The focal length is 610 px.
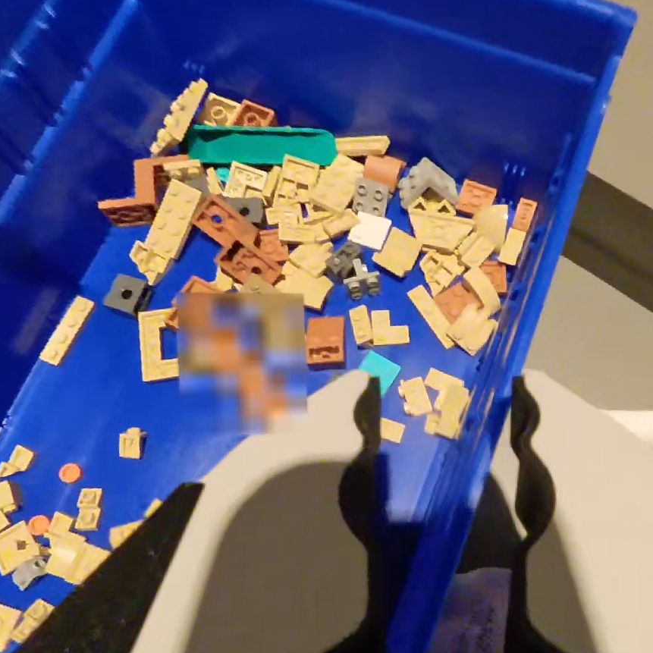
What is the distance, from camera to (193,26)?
0.981 feet

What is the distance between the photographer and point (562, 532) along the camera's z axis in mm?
76

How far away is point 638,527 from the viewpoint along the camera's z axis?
0.075m

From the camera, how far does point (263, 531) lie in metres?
0.085

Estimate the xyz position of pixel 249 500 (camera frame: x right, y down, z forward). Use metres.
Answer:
(-0.011, 0.027, 0.091)

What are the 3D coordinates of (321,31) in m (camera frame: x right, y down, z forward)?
(0.003, -0.112, 0.267)

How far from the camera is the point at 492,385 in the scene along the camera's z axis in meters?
0.169

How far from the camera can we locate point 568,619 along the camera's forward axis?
0.210 ft

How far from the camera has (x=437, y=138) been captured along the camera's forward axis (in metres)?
0.283

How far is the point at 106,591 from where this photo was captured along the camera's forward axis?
7.8 centimetres

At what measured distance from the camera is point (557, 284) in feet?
0.907
